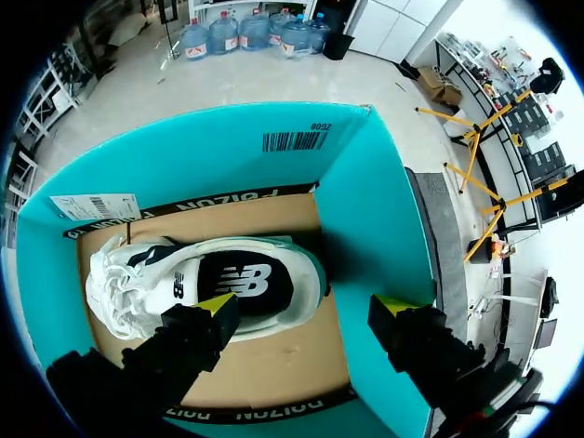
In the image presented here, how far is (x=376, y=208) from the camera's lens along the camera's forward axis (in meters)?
0.117

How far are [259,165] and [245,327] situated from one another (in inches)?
4.74

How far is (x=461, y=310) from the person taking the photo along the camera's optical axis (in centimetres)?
24.2

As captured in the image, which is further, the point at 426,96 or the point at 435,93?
the point at 426,96

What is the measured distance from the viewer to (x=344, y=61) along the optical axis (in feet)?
4.994

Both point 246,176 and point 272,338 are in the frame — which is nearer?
point 246,176

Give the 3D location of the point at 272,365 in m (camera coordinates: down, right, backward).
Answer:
(0.173, -0.026, -0.183)

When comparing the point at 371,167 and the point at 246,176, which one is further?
the point at 246,176

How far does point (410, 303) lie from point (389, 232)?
4.5 centimetres

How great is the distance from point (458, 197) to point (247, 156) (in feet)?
6.341

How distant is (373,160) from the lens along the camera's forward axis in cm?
11.0

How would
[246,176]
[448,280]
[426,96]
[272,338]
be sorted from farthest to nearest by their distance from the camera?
[426,96]
[448,280]
[272,338]
[246,176]

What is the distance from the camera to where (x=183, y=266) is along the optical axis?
0.125m

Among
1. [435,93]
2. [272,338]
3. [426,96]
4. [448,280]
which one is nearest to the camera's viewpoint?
[272,338]

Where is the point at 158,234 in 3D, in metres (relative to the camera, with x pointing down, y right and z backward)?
(0.018, -0.166, -0.201)

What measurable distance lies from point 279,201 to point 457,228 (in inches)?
13.44

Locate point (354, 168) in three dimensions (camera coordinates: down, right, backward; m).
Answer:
(-0.037, 0.045, -0.133)

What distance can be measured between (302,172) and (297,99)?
1.374 m

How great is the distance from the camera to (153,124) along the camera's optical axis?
7.5 centimetres

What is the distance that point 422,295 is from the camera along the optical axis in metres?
0.080

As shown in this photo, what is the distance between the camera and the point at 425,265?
0.079 meters

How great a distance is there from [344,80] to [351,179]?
6.023ft

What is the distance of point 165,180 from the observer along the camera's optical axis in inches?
5.16
